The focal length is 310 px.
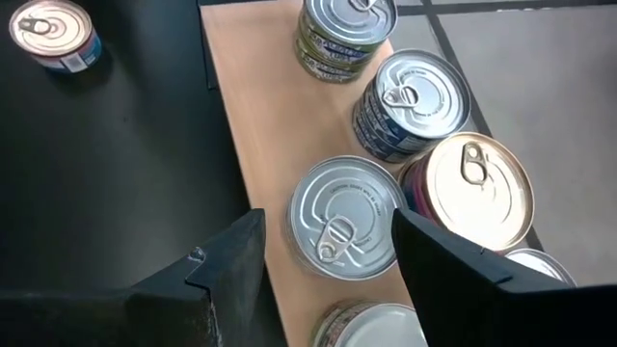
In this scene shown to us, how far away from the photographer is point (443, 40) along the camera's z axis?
1737mm

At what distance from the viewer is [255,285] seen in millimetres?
91

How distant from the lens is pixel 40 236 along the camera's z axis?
355 millimetres

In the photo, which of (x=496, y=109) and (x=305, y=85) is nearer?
(x=305, y=85)

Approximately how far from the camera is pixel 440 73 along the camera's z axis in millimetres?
276

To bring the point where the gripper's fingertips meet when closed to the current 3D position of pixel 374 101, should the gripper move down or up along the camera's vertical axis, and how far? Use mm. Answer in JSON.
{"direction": "up", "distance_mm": 78}

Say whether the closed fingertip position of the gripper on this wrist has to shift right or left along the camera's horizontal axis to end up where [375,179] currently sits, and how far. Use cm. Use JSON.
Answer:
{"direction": "right", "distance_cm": 3.8}

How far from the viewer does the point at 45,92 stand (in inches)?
15.95

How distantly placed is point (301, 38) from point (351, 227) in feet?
0.616

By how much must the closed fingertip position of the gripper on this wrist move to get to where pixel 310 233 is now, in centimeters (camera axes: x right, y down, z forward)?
(-0.9, 2.2, 10.0)

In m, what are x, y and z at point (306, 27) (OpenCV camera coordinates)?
(-0.002, -0.129, 0.277)

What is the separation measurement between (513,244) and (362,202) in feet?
0.346

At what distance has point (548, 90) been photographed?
1.775 meters

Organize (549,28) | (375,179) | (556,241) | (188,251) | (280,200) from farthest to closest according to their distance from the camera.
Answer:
(549,28), (556,241), (188,251), (280,200), (375,179)

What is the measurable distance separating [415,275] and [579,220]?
1.980 m

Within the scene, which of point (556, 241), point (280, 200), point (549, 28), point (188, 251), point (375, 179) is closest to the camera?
point (375, 179)

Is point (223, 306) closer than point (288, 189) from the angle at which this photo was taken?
Yes

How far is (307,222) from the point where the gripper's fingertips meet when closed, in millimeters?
104

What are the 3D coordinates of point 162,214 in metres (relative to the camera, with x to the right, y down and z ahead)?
(-0.181, 0.052, 0.389)

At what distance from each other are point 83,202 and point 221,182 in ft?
0.534

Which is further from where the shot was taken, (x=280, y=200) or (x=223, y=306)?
(x=280, y=200)

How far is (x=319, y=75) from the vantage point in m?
0.315

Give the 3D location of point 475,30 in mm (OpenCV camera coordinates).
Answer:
(978, -832, 1814)

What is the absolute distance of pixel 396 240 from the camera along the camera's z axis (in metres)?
0.103

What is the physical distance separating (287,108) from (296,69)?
0.046 m

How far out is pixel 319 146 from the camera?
29.9 centimetres

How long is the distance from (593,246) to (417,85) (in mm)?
1851
